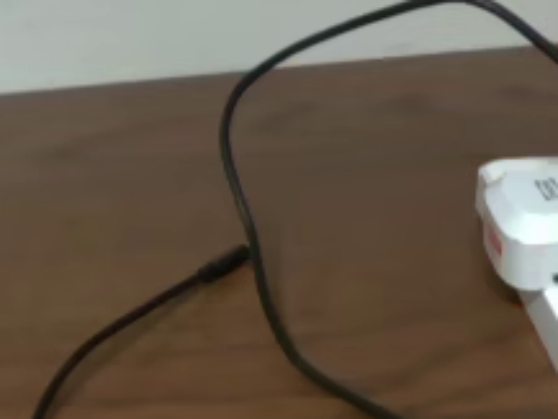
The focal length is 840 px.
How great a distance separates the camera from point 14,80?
0.619 meters

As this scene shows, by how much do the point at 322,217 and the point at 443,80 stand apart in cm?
18.7

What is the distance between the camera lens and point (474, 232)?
0.424 metres

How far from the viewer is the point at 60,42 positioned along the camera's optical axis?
23.80 inches

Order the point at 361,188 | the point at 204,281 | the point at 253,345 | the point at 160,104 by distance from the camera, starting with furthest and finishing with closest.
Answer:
the point at 160,104, the point at 361,188, the point at 204,281, the point at 253,345

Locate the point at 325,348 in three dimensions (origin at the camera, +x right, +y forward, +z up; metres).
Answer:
(0.020, 0.362, -0.060)

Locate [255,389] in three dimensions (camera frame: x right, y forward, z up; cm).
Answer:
(-0.9, 34.7, -7.4)

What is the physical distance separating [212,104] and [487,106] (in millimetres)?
187

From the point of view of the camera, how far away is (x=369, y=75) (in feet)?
1.956

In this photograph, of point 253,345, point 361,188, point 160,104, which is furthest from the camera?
point 160,104

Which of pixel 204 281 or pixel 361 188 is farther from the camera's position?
pixel 361 188

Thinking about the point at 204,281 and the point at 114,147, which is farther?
the point at 114,147

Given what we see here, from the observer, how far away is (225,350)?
1.208ft

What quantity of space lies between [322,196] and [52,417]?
0.632 feet

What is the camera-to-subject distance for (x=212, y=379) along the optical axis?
35.3cm

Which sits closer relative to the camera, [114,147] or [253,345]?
[253,345]

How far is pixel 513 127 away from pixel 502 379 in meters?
0.219

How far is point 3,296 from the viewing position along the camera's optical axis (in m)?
0.414

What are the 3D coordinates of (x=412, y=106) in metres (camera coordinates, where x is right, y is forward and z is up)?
(0.089, 0.550, 0.068)

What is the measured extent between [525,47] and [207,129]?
0.252 m

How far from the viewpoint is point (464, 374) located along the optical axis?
0.342 m

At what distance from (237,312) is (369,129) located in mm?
186

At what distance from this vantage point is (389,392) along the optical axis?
338 millimetres
